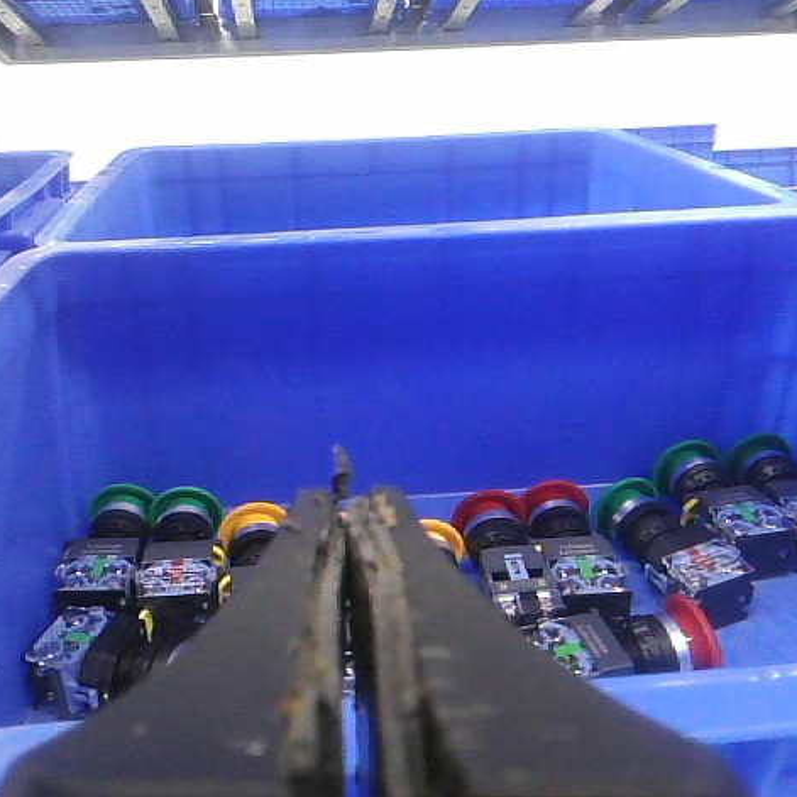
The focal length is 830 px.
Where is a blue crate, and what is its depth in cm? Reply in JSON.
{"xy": [494, 176], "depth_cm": 74.0}
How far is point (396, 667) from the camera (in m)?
0.079
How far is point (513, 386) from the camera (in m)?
0.456
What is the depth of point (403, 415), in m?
0.458
